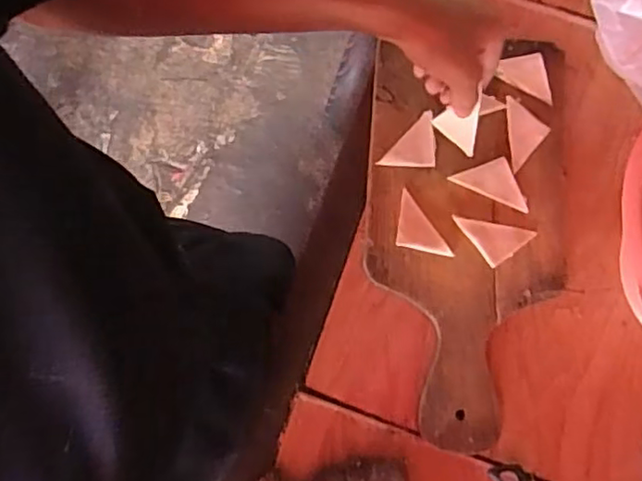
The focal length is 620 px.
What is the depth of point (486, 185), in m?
0.515
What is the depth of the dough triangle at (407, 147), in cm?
52.2
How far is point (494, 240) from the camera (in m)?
0.504
